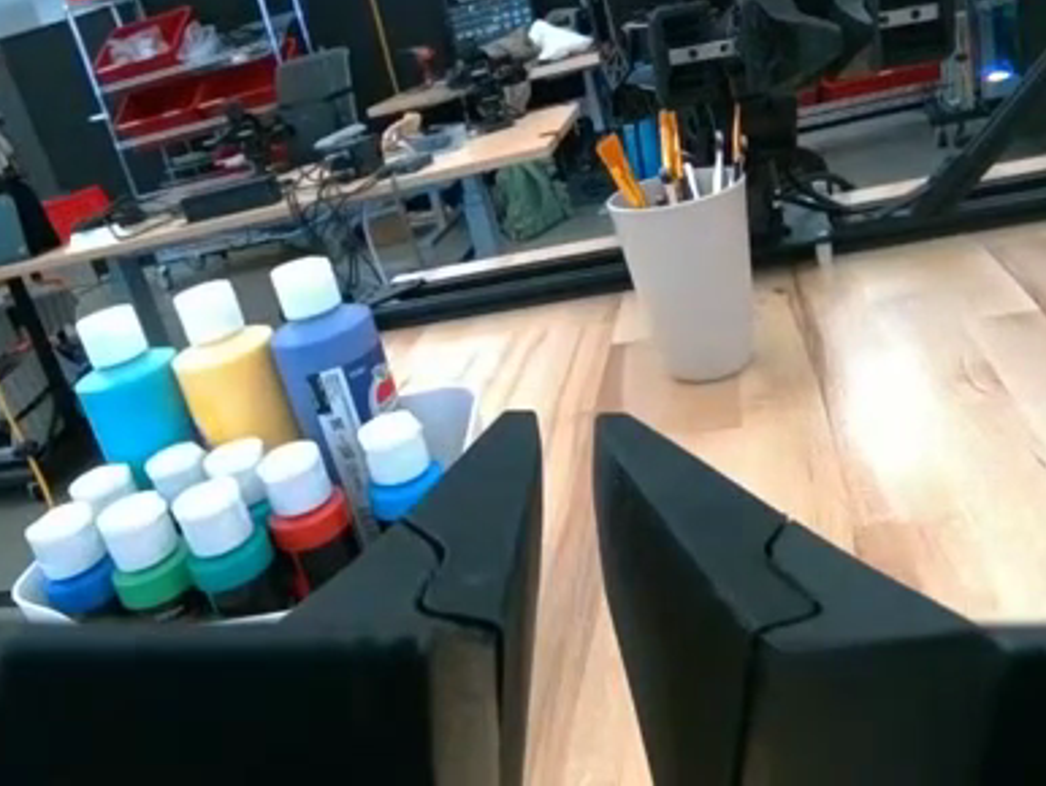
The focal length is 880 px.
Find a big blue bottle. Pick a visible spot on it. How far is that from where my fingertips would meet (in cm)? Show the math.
Where the fingertips would meet: pixel (571, 459), depth ≈ 11.0 cm
Big blue bottle: pixel (131, 394), depth ≈ 40.4 cm
Ahead = object depth − fingertip depth = 40.4 − 11.0 = 29.4 cm
Right of the fingertips ≈ -17.6 cm
Down from the fingertips ≈ 2.2 cm
Straight-line distance = √(ahead² + right² + down²) = √(29.4² + (-17.6)² + 2.2²) = 34.3 cm
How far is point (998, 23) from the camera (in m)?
3.667
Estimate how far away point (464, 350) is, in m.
0.725
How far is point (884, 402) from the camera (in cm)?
48.4
